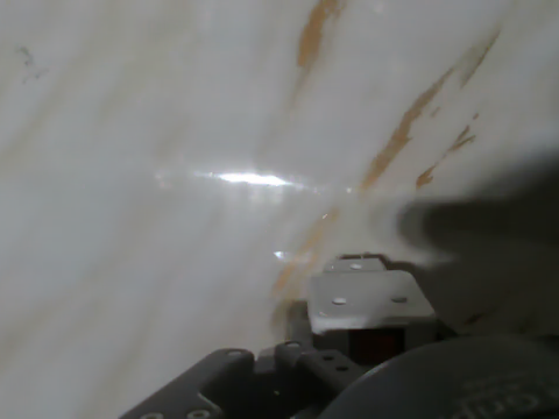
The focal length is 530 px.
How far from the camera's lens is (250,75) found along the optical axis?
289 mm

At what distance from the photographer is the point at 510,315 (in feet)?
0.915

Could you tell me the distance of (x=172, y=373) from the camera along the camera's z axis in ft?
0.966

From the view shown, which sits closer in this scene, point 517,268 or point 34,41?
point 517,268

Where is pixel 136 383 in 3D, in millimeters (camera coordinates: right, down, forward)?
(-80, 98, 296)

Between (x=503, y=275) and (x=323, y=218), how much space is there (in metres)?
0.099

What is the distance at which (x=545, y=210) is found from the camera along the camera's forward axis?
10.90 inches

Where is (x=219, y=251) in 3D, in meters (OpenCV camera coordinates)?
(-0.033, 0.024, 0.291)

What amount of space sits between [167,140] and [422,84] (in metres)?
0.142

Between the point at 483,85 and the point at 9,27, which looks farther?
the point at 9,27

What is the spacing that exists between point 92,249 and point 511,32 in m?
0.255

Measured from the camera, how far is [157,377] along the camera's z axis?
0.295 m

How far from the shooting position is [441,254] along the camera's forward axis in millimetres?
282

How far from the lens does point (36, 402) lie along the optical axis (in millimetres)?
301

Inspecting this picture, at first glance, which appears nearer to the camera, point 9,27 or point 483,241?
point 483,241

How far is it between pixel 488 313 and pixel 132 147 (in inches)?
8.40

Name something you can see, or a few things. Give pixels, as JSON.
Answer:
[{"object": "holder", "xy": [367, 298]}]

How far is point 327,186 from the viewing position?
28.6 centimetres
